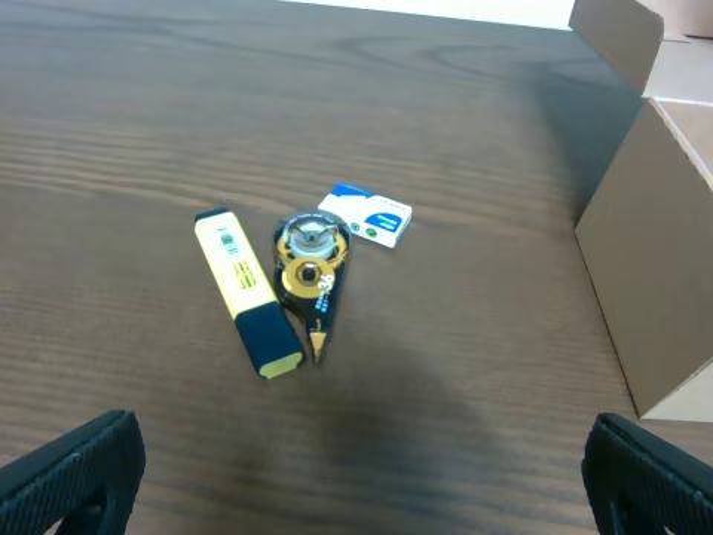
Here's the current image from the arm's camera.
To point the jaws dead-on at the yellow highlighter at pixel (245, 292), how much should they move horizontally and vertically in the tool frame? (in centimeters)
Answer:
Left by 5.9cm; down by 5.0cm
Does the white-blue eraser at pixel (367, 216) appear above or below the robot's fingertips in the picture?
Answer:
Above
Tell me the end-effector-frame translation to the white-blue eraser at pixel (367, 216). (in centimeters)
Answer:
Right by 0.5cm; down by 3.1cm; forward by 21.4cm
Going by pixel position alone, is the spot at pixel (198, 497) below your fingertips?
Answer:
Yes
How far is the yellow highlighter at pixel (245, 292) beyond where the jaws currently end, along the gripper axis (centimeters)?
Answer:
15.1cm
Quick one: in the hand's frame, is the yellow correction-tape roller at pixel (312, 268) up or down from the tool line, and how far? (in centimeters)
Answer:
Down by 4.6cm
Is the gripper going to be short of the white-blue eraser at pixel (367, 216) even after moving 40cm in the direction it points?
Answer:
No
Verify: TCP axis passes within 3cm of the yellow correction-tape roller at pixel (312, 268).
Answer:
No
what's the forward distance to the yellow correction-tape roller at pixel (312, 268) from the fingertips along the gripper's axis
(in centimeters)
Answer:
17.1cm
